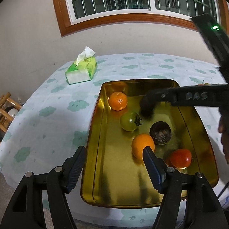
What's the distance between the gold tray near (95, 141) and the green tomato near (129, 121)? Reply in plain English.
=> Around 0.064 m, point to point.
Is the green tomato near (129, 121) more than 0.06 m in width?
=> no
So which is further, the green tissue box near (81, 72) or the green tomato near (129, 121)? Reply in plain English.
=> The green tissue box is further.
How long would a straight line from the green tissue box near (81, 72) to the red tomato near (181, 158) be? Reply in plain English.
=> They're about 0.369 m apart.
